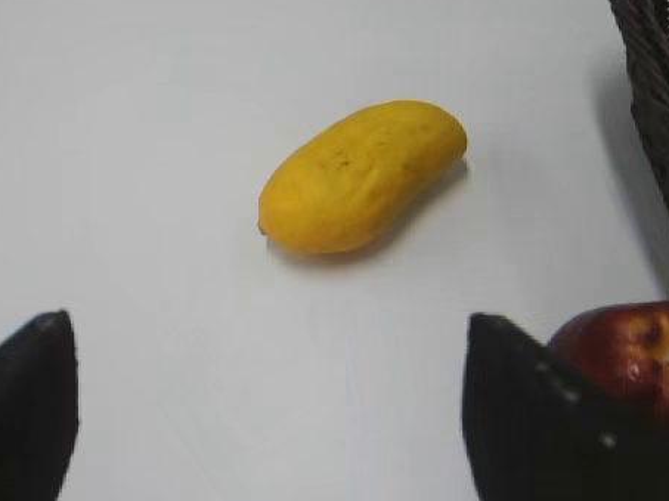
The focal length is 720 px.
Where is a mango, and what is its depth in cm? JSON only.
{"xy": [350, 182], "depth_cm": 36.6}
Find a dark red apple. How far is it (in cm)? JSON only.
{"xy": [653, 355], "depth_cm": 27.4}
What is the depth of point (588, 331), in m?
0.29
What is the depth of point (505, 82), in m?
0.45
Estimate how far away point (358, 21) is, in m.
0.49
